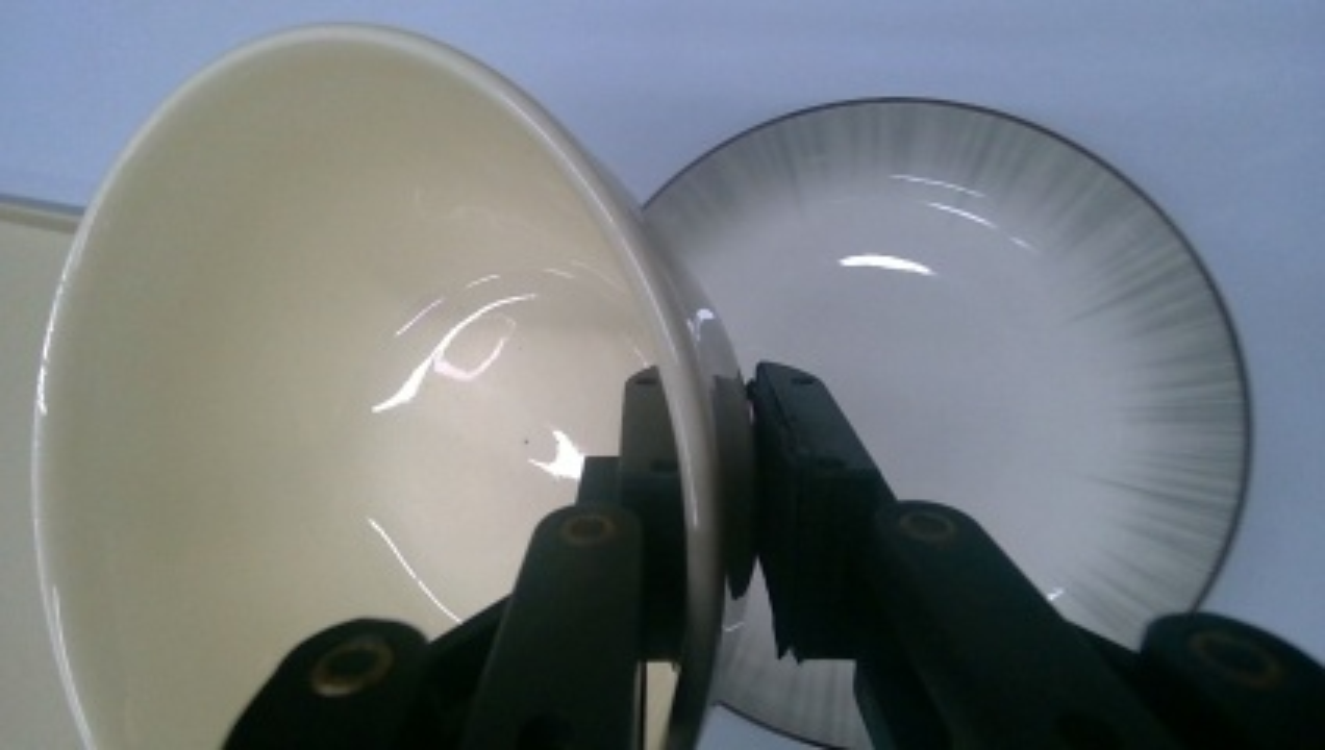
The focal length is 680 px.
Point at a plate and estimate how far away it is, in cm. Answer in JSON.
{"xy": [926, 257], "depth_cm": 20.2}
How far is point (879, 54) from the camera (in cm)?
21.7
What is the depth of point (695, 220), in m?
0.21
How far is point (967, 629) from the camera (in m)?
0.05
